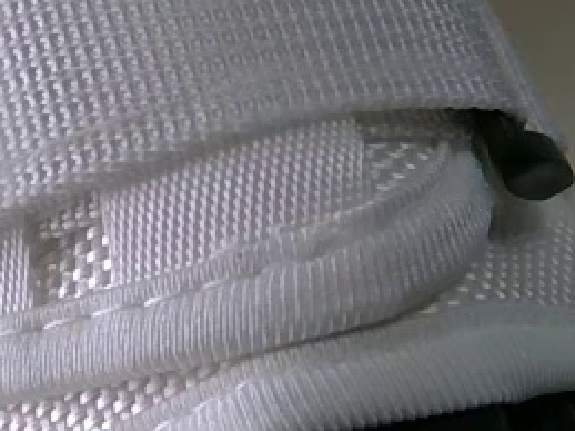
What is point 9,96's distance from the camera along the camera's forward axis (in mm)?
60

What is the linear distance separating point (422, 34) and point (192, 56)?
0.019 m

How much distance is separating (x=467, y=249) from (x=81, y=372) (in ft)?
0.094

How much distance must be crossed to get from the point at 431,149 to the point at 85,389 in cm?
3.0

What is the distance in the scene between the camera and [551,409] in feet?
0.201

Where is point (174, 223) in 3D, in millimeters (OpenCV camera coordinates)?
(-8, 0, 59)

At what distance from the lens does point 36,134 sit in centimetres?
5.9

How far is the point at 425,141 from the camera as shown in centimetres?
6.4

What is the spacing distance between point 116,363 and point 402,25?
0.033 m

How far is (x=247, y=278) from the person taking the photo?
0.058 meters

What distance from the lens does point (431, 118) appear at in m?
0.065

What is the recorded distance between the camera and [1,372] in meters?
0.061

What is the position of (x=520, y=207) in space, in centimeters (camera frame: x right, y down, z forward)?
(1.9, -0.1, 7.0)

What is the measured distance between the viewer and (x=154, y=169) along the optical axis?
0.059m

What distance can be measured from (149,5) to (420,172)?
0.023 meters

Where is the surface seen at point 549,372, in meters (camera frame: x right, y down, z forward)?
(0.019, 0.011, 0.063)

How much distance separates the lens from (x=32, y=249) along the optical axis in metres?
0.061
